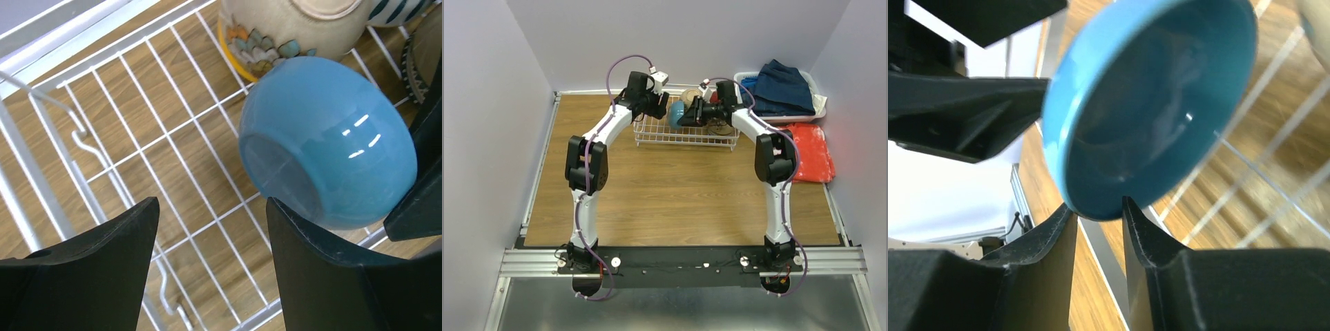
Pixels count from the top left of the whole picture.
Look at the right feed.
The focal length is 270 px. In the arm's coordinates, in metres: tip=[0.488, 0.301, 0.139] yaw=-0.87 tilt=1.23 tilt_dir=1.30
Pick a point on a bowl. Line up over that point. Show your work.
Bowl: pixel (1157, 103)
Where the gripper would land: (1101, 202)
Gap right in the image ≈ 0.004 m
Gap up in the image ≈ 0.059 m
Image right, in the arm's axes = (cos(yaw), sin(yaw)) = (cos(-0.87), sin(-0.87)) = (0.645, -0.764)
Image up, in the arm's axes = (-sin(yaw), cos(yaw)) = (0.764, 0.645)
Move = gap right × image right + gap up × image up = 0.004 × (0.645, -0.764) + 0.059 × (0.764, 0.645) = (0.048, 0.035) m
Goal = tip + move = (0.488, 0.301) + (0.048, 0.035) = (0.536, 0.336) m
Distance to move = √(0.048² + 0.035²) = 0.059 m
Already lined up (within 0.02 m)? 0.059 ≥ 0.02, so no
